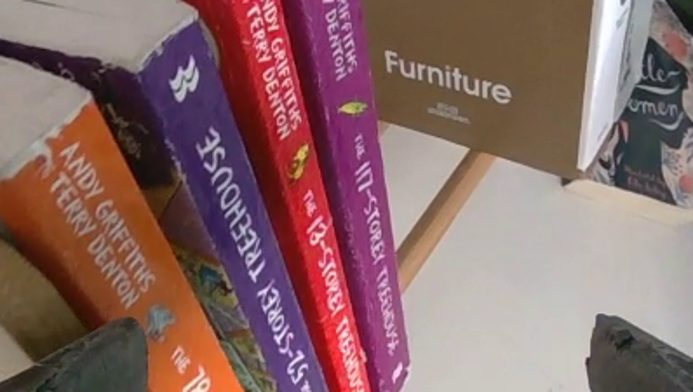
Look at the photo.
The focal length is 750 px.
* **depth to point 674,270:** 59.6 centimetres
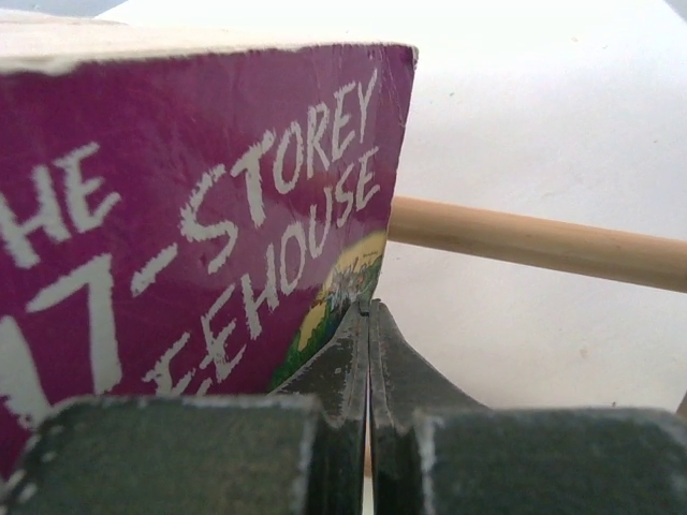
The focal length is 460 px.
* **depth to point 647,282:** 13.1 centimetres
